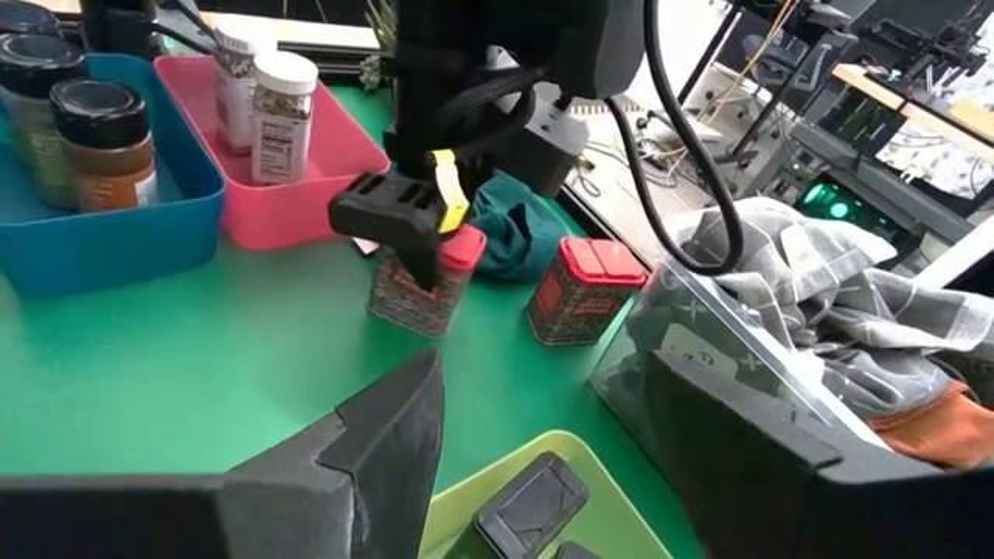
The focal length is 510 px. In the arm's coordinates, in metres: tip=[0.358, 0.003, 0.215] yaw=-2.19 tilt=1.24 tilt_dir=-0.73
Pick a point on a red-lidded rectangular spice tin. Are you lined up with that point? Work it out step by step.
Red-lidded rectangular spice tin: pixel (409, 305)
Going straight down, the gripper lands: below the image
Offset right in the image ~ -0.024 m
Offset up in the image ~ 0.199 m
Image right, in the arm's axes = (cos(yaw), sin(yaw)) = (cos(-2.19), sin(-2.19)) = (-0.580, -0.814)
Image up, in the arm's axes = (-sin(yaw), cos(yaw)) = (0.814, -0.580)
Move = offset right * image right + offset up * image up = -0.024 * (-0.580, -0.814) + 0.199 * (0.814, -0.580) = (0.176, -0.096) m
Target = tip + move = (0.358, 0.003) + (0.176, -0.096) = (0.534, -0.093) m
Length of the move = sqrt(0.176**2 + (-0.096)**2) = 0.200 m
Lined up (within 0.02 m)? 0.200 >= 0.02, so no
